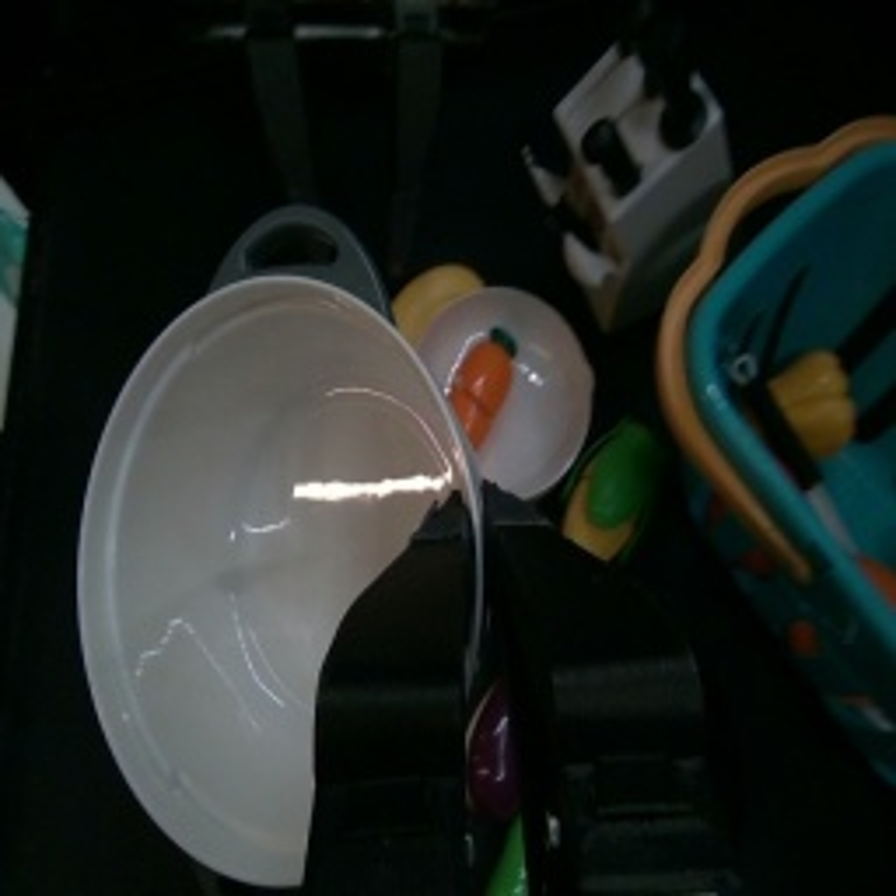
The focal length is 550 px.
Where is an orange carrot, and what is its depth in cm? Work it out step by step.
Pixel: (488, 376)
Edge pixels: (457, 375), (504, 398)
Size in pixels = sqrt((504 - 457)^2 + (398 - 375)^2) = 52 px
True size: about 3.3 cm
Depth = focal length * true size / size in pixels = 550 * 3.3 / 52 = 34.9 cm
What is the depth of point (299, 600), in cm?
16.3
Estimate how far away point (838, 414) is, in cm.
29.4
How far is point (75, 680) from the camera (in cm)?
32.5
